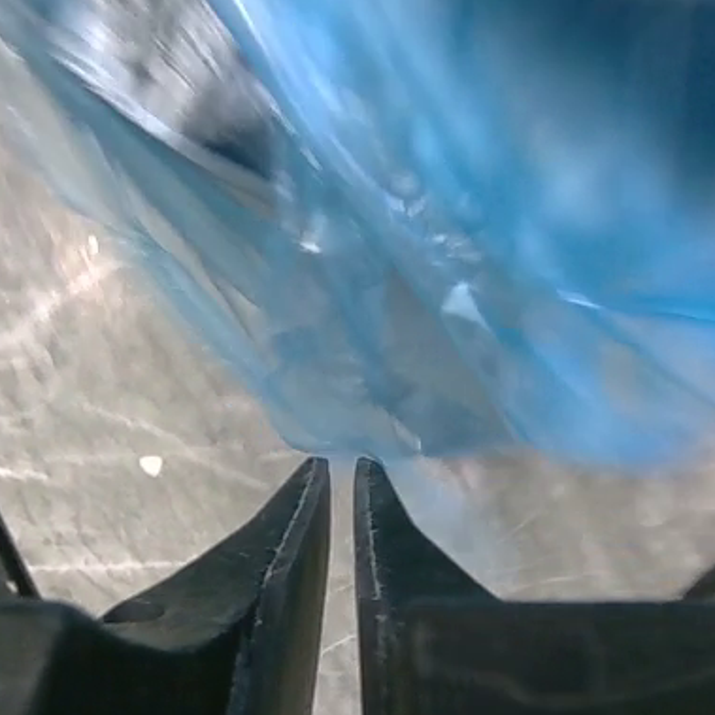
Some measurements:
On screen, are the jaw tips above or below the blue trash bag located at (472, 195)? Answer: below
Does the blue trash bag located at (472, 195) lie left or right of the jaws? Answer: right
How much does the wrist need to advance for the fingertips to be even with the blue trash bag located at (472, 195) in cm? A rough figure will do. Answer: about 20 cm
